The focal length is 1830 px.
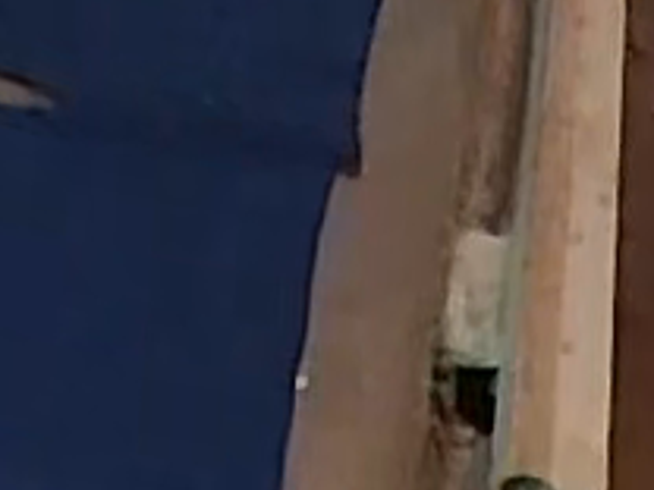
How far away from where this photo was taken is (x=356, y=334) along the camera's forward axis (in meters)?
0.696

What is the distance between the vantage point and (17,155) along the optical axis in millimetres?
732

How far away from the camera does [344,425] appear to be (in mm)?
661

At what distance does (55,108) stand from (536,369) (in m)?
0.226

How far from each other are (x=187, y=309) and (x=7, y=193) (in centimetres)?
8.8

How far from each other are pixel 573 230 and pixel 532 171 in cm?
3.4

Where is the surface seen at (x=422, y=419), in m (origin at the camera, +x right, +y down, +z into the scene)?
(0.034, 0.064, 0.681)

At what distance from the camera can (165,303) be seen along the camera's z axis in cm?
68.9

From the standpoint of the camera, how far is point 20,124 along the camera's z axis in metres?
0.751

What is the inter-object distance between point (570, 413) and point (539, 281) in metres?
0.073

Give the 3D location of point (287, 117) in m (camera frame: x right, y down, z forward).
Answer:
(-0.017, -0.054, 0.775)

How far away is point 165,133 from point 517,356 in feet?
0.550

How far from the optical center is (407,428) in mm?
674

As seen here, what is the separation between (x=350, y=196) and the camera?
2.468ft

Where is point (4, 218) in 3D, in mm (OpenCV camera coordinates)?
(-124, -10, 701)

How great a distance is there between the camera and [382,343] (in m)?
0.704

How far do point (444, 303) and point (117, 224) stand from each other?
0.437 ft

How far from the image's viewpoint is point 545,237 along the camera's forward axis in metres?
0.742
